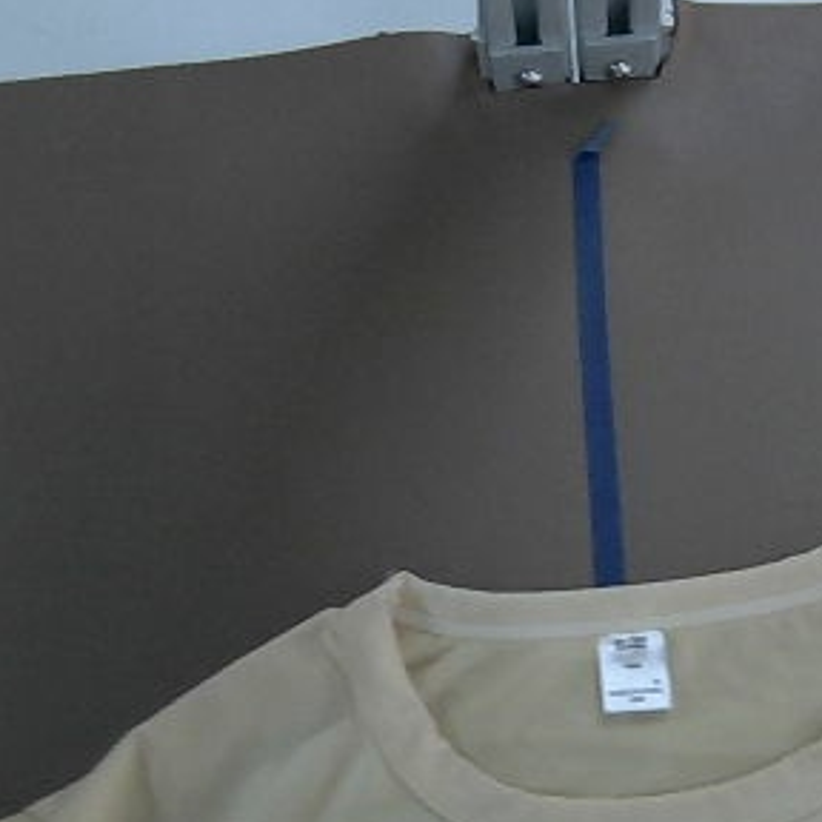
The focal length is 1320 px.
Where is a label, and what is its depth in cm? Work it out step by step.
Pixel: (637, 675)
Edge pixels: (632, 632), (637, 711)
Size in the image = sqrt((637 - 632)**2 + (711 - 632)**2) = 79 px
Actual size ~ 2.5 cm
Depth = focal length * actual size / size in the image = 1320 * 2.5 / 79 = 41.8 cm
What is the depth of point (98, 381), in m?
0.466
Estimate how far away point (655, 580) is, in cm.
42.4
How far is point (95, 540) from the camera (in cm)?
44.6
